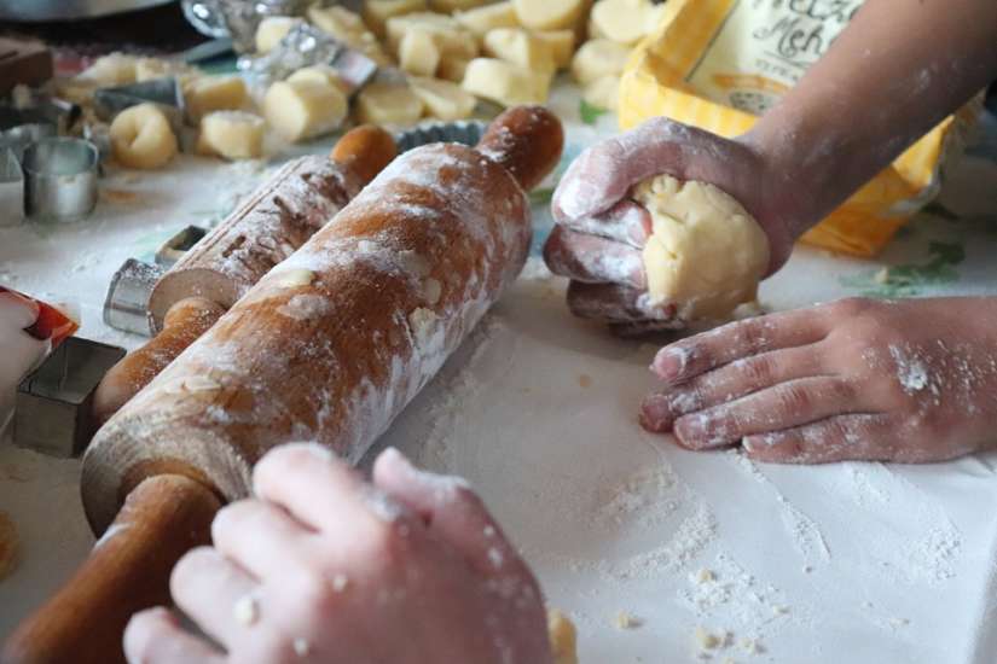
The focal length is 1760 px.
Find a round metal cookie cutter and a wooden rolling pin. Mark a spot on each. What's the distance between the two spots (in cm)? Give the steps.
Round metal cookie cutter: at (61, 179), depth ≈ 89.4 cm
Wooden rolling pin: at (245, 254), depth ≈ 78.2 cm
Gap in the image plane ≈ 11.8 cm
Depth gap = 89.4 - 78.2 = 11.2 cm
Distance = √(gap in the image plane² + depth gap²) = √(11.8² + 11.2²) = 16.3 cm
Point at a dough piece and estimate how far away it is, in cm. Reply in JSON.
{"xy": [700, 249], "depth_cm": 78.1}
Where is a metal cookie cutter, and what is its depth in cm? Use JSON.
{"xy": [62, 397], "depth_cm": 71.8}
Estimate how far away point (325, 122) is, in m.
1.014
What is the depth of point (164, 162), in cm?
98.0
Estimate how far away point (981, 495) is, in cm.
74.6
